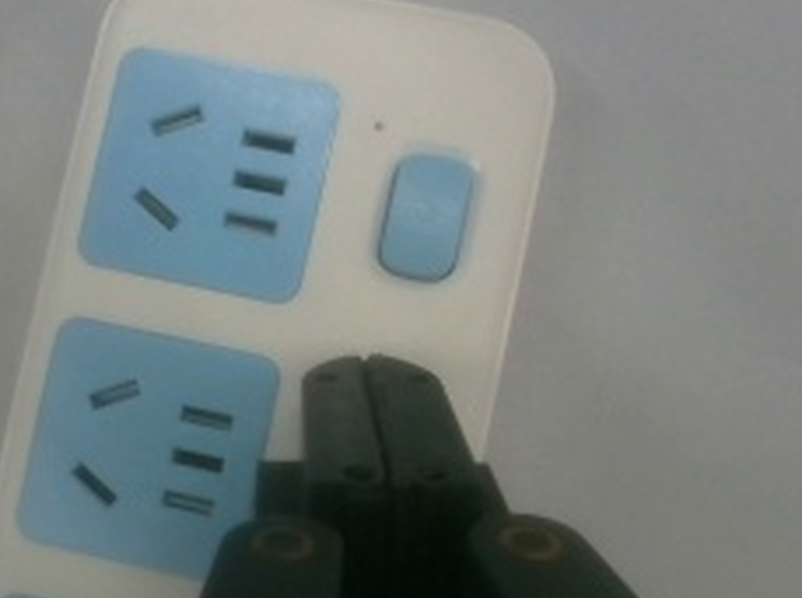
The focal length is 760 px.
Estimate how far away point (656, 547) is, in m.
0.138
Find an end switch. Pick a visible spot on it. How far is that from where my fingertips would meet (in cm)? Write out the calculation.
Where the fingertips would meet: pixel (356, 411), depth: about 11.2 cm
End switch: pixel (425, 215), depth: about 10.5 cm
Forward = object depth - fingertip depth = 10.5 - 11.2 = -0.7 cm
Right of the fingertips: about 0.9 cm
Down from the fingertips: about -2.8 cm
Total distance = sqrt(forward^2 + right^2 + down^2) = sqrt((-0.7)^2 + 0.9^2 + (-2.8)^2) = 3.0 cm
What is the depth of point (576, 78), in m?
0.142
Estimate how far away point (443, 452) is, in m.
0.077
